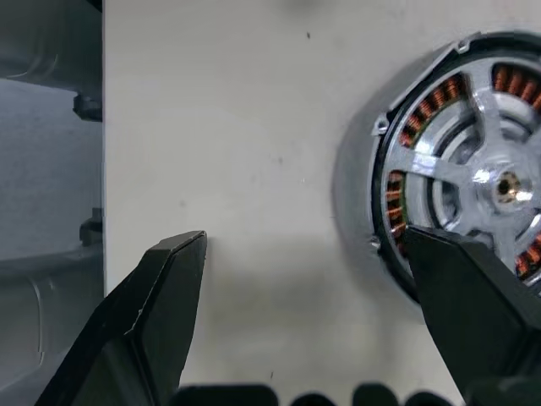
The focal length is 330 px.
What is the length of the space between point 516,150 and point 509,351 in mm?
73

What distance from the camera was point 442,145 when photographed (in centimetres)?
10.8

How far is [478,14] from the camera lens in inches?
4.90

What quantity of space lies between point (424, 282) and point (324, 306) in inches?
1.66

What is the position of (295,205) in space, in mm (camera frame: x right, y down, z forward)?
(10, 1, 120)

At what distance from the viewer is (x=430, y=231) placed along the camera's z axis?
91 millimetres

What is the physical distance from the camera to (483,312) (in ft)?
0.226

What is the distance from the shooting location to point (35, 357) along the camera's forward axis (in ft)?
0.819

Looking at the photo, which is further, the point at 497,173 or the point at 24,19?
the point at 24,19

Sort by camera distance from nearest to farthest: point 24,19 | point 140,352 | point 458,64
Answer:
point 140,352 < point 458,64 < point 24,19

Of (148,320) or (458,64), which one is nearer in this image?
(148,320)

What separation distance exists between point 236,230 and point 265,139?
0.111 feet

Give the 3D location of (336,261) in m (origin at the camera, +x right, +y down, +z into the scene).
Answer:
(0.025, 0.021, 0.122)

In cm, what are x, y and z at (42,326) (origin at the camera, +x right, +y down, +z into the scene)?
(-17.6, 9.5, 25.5)

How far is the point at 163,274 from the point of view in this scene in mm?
71

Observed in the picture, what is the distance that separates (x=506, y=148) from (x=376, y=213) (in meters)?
0.047

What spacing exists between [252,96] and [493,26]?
0.097 m

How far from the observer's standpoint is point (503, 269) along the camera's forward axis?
0.234 feet

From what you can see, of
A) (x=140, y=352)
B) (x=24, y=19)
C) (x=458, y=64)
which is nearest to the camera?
(x=140, y=352)

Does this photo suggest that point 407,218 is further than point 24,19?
No

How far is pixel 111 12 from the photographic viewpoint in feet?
0.345

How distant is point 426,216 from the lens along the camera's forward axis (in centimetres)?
11.0

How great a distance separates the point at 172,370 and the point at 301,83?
0.097m
